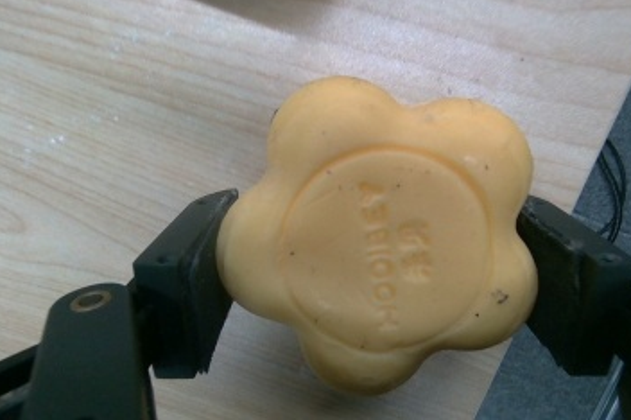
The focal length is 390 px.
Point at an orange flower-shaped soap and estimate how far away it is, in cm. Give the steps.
Position in the image: (373, 253)
Opposite edges: (230, 212), (534, 268)
Size in the image = sqrt((534 - 230)**2 + (268 - 212)**2) = 309 px
Actual size ~ 5.7 cm
Depth = focal length * actual size / size in the image = 390 * 5.7 / 309 = 7.2 cm
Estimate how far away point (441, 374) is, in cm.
12.0
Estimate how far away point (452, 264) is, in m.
0.067
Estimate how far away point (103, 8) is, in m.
0.105
